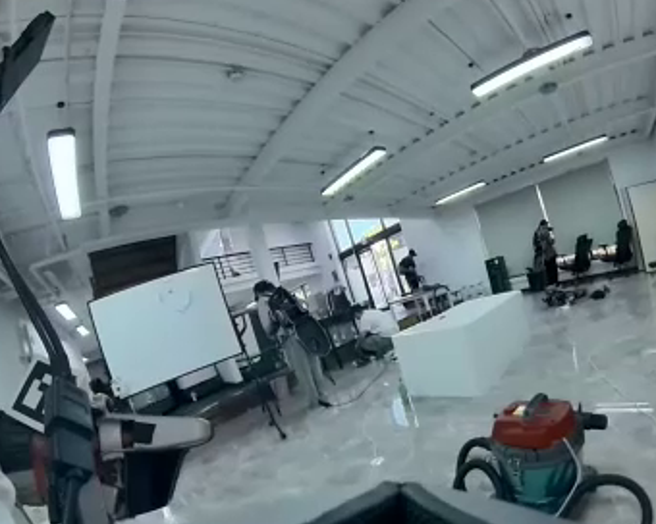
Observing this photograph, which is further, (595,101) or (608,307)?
(595,101)

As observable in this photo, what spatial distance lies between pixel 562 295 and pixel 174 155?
5399 mm

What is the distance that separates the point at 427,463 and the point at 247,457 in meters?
1.613

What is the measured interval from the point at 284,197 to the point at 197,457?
375.2 cm

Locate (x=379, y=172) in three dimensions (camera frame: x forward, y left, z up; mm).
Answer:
(4625, -760, 1431)

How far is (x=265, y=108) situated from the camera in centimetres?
282.1

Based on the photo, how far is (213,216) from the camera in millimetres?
4284

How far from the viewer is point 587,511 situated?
481mm

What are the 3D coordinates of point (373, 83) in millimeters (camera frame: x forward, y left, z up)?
(2764, -364, 1762)

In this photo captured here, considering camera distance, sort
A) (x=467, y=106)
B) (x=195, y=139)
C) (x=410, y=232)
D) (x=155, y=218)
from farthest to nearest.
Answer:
(x=410, y=232) > (x=155, y=218) > (x=467, y=106) > (x=195, y=139)

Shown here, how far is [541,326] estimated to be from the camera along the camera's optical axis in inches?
111.52

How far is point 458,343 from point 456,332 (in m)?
0.087

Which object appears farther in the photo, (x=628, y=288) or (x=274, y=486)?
(x=628, y=288)

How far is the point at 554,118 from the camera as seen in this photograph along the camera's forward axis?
3.648 meters

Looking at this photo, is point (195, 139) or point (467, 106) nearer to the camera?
point (195, 139)

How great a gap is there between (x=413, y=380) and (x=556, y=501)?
1701mm

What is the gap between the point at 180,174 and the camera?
11.033ft

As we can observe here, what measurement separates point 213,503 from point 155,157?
3083 mm

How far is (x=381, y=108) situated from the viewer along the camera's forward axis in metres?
3.198

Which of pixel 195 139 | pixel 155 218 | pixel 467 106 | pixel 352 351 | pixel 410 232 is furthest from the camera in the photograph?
pixel 410 232

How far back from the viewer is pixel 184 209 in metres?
4.062

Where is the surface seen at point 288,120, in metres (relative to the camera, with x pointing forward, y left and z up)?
(2.964, 0.423, 1.414)

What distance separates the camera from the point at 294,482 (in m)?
1.482
